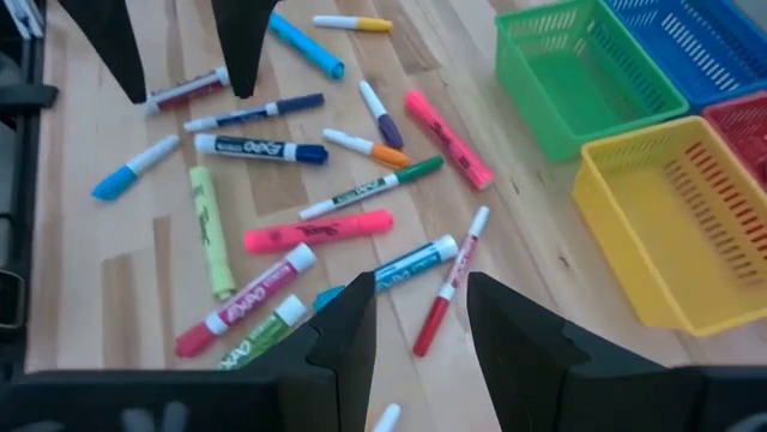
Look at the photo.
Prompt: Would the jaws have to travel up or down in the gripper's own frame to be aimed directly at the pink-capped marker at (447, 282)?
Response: Down

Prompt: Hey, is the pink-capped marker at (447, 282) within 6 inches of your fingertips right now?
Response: Nope

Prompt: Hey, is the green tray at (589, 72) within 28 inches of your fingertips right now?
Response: Yep

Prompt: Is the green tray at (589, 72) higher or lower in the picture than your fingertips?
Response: Higher

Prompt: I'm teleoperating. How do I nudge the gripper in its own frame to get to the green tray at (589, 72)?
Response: 8.0 inches right, 2.2 inches up, 13.2 inches forward

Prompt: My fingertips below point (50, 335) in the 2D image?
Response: Nope

